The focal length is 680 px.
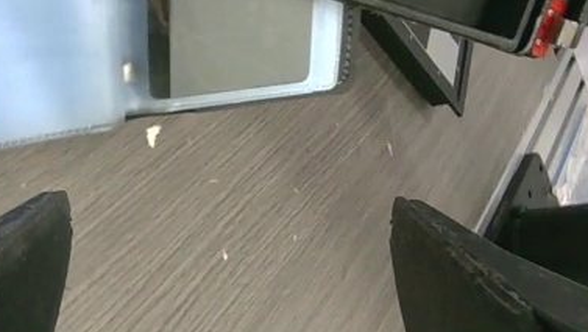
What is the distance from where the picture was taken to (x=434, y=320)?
120 millimetres

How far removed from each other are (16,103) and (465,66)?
1.187ft

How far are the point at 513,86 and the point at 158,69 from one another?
46.8 centimetres

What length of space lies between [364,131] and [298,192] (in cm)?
7.5

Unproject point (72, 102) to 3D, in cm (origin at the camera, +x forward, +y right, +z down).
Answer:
(17.8, -6.0, -1.7)

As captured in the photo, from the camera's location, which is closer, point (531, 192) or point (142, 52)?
point (142, 52)

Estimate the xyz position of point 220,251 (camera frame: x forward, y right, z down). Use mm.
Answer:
(296, -33, 37)

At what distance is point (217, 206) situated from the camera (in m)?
0.299

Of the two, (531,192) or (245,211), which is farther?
(531,192)

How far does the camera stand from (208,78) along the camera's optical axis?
19.4 cm

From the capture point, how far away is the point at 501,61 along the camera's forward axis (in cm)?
58.3

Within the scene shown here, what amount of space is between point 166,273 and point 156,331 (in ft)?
0.074

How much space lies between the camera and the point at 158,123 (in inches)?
11.00

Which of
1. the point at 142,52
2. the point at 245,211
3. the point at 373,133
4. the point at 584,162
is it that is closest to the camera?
the point at 142,52

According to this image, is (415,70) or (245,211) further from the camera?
(415,70)

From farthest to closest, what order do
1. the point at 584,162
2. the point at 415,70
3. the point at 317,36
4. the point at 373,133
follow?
the point at 584,162 → the point at 415,70 → the point at 373,133 → the point at 317,36

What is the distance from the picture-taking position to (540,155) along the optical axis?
61.6 cm

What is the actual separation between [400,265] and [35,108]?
0.332 feet

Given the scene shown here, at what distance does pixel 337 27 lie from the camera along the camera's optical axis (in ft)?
0.696

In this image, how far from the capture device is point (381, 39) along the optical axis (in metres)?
0.422

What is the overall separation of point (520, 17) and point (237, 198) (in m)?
0.147

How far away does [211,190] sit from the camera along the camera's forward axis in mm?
297

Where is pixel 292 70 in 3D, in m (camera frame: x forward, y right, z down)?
(0.209, -0.001, -0.030)
